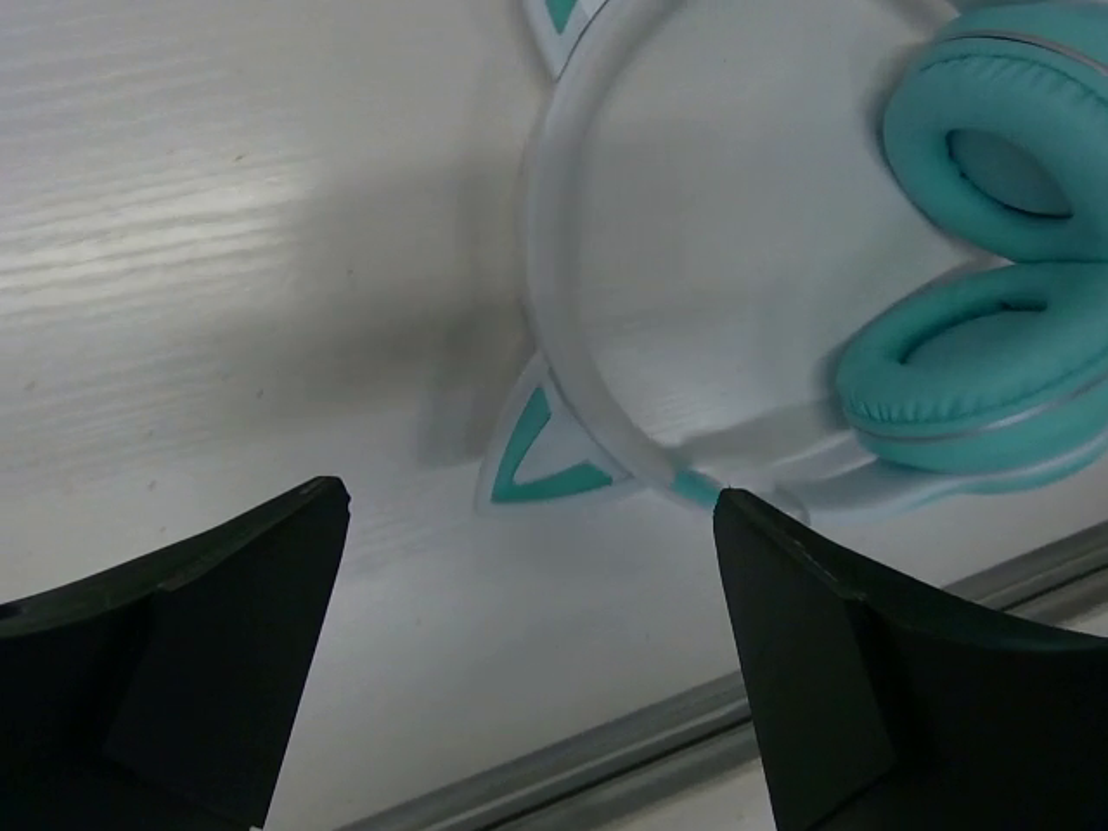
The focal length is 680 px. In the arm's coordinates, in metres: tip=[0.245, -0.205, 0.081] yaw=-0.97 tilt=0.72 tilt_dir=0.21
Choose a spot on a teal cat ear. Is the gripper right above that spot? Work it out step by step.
Teal cat ear: at (544, 459)
Where the gripper would land: (464, 425)
Error right in the image ≈ 0.019 m
Error up in the image ≈ -0.006 m
Image right, in the arm's axes = (cos(yaw), sin(yaw)) = (cos(-0.97), sin(-0.97)) = (0.565, -0.825)
Image up, in the arm's axes = (-sin(yaw), cos(yaw)) = (0.825, 0.565)
Move = error right · image right + error up · image up = 0.019 · (0.565, -0.825) + (-0.006) · (0.825, 0.565) = (0.006, -0.019) m
Target = tip + move = (0.245, -0.205) + (0.006, -0.019) = (0.251, -0.224) m
Distance to move = √(0.006² + (-0.019)²) = 0.01992 m
Lined up (within 0.02 m)? 0.01992 < 0.02, so yes
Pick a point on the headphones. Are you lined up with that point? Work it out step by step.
Headphones: at (972, 390)
Where the gripper would land: (464, 425)
Error right in the image ≈ 0.137 m
Error up in the image ≈ 0.016 m
Image right, in the arm's axes = (cos(yaw), sin(yaw)) = (cos(-0.97), sin(-0.97)) = (0.565, -0.825)
Image up, in the arm's axes = (-sin(yaw), cos(yaw)) = (0.825, 0.565)
Move = error right · image right + error up · image up = 0.137 · (0.565, -0.825) + 0.016 · (0.825, 0.565) = (0.091, -0.104) m
Target = tip + move = (0.245, -0.205) + (0.091, -0.104) = (0.336, -0.309) m
Distance to move = √(0.091² + (-0.104)²) = 0.138 m
Lined up (within 0.02 m)? 0.138 ≥ 0.02, so no
